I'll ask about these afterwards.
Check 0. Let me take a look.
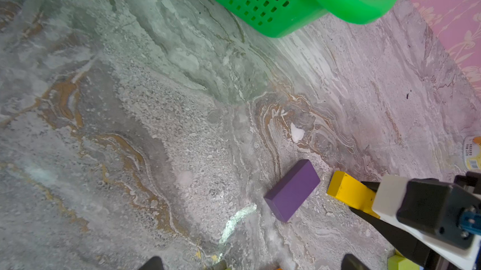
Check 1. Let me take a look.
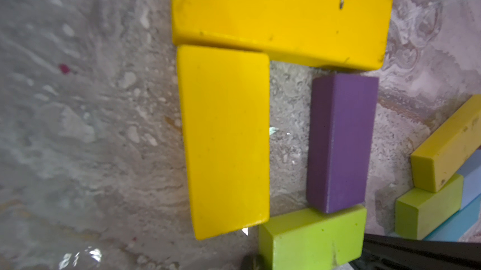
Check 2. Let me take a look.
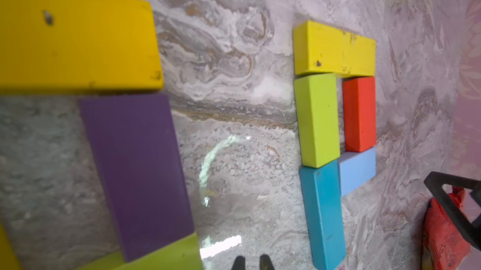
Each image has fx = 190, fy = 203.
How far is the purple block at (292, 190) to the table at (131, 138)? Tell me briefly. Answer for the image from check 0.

approx 14.3 centimetres

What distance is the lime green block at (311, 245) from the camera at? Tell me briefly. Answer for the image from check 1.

About 9.2 centimetres.

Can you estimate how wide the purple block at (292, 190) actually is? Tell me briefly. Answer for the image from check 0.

3.2 centimetres or so.

